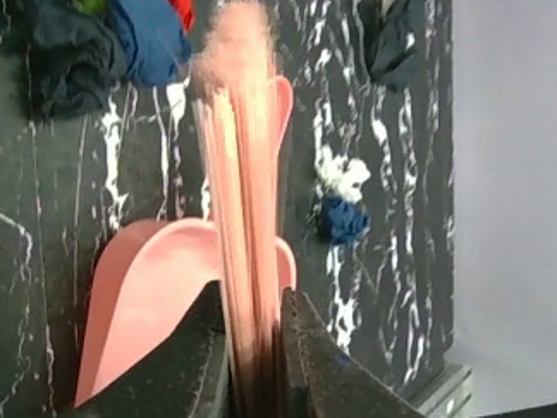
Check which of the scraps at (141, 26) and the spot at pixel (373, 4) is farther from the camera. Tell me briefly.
Probably the spot at pixel (373, 4).
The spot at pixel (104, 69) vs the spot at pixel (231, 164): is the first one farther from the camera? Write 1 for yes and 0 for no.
1
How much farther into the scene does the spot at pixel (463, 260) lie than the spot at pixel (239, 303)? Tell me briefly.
Approximately 61.8cm.
